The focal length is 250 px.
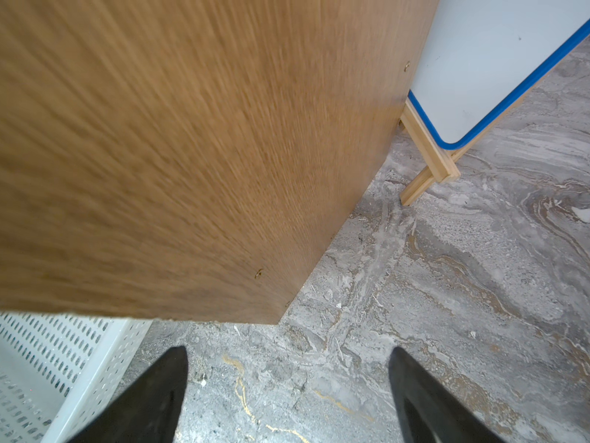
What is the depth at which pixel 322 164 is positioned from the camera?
6.20 inches

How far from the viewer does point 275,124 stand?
95 millimetres

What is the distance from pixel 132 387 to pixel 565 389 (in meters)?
0.373

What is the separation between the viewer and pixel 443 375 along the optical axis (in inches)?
10.46

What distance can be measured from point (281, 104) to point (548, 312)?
1.166ft

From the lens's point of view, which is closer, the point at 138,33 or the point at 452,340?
the point at 138,33

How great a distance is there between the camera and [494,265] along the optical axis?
296 millimetres

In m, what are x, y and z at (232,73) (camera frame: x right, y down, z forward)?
(-0.017, -0.038, 0.067)

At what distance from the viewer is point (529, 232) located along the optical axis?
304mm

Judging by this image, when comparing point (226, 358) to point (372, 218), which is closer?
point (226, 358)

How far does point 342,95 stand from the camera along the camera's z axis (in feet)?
0.431

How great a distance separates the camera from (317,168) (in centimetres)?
15.4

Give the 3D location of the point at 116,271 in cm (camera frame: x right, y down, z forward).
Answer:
(-4.9, 1.3, 6.7)

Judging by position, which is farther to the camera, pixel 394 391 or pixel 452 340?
pixel 452 340

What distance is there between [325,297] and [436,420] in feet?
0.793

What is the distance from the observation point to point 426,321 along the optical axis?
28.6cm

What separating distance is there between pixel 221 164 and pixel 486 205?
0.363 meters

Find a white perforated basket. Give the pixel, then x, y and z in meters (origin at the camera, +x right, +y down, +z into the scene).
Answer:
[24,364], at (-0.379, 0.187, 0.338)
